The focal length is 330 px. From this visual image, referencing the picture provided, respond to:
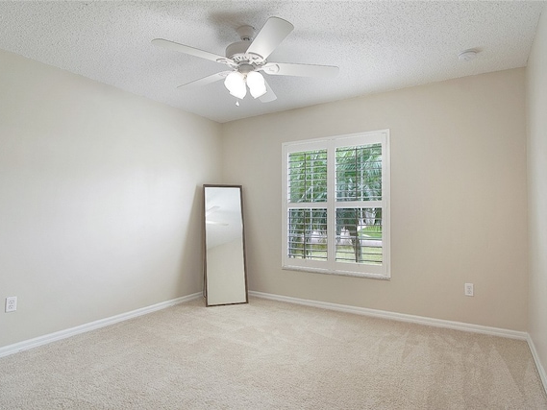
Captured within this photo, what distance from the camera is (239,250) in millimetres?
4409

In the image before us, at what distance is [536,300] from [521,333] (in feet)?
2.03

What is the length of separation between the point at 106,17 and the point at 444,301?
145 inches

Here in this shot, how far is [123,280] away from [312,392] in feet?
7.85

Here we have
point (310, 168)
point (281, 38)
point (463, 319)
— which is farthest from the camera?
point (310, 168)

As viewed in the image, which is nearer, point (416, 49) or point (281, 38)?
point (281, 38)

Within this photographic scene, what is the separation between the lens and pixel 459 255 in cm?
313

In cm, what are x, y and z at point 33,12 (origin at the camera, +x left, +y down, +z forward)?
(159, -127, 219)

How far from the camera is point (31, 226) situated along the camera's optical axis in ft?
9.22

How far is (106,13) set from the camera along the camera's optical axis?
220 centimetres

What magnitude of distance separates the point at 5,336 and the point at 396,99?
4.17m

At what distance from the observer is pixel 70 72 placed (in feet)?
10.2

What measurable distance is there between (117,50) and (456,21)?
256 cm

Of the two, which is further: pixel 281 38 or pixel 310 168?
pixel 310 168

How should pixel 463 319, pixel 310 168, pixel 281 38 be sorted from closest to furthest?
pixel 281 38, pixel 463 319, pixel 310 168

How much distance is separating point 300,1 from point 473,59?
1656 mm

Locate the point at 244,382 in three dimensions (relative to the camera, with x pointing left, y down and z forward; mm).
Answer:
(192, 1187, 2196)

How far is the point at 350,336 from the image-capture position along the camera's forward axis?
2.98 m

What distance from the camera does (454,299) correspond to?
10.3 ft

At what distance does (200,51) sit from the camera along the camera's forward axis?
82.5 inches

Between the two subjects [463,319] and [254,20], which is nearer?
[254,20]

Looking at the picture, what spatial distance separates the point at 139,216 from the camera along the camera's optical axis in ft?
12.3

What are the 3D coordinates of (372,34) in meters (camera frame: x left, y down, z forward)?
(-0.73, -1.26, 2.41)
